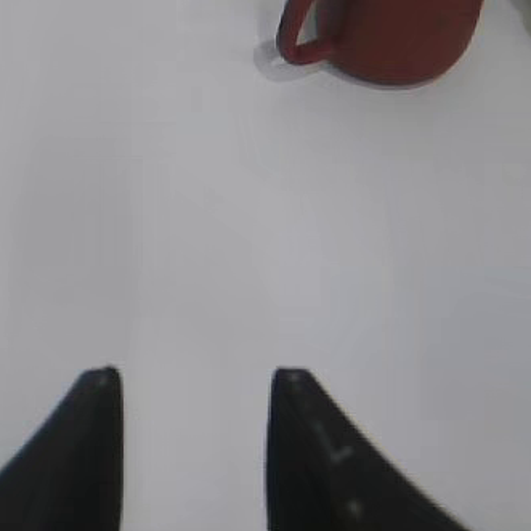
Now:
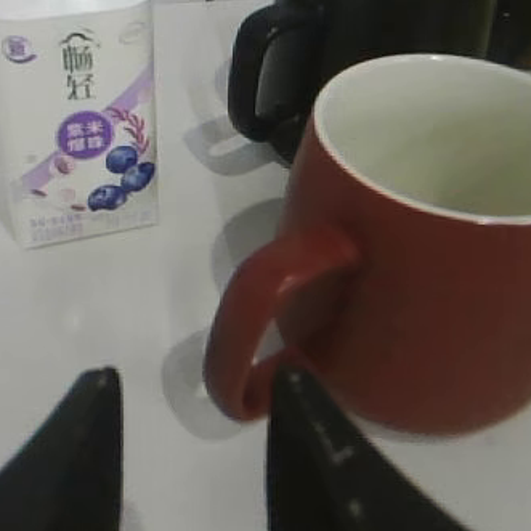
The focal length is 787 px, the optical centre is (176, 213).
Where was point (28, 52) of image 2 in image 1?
out of view
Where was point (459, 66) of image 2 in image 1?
out of view
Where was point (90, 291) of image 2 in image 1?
[214, 17]
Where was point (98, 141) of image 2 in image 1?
out of view
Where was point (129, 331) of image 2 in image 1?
[236, 36]
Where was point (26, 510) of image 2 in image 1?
on the gripper
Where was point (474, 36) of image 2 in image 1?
out of view
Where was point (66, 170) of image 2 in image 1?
out of view
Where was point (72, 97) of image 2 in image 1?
out of view
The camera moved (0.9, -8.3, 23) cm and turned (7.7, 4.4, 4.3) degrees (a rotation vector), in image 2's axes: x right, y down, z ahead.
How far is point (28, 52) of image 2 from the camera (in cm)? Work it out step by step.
Match in image 1: out of view, so can't triangulate
Estimated depth ≈ 24.4 cm
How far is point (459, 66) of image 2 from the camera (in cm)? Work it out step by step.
Match in image 1: out of view, so can't triangulate
Estimated depth ≈ 23.8 cm
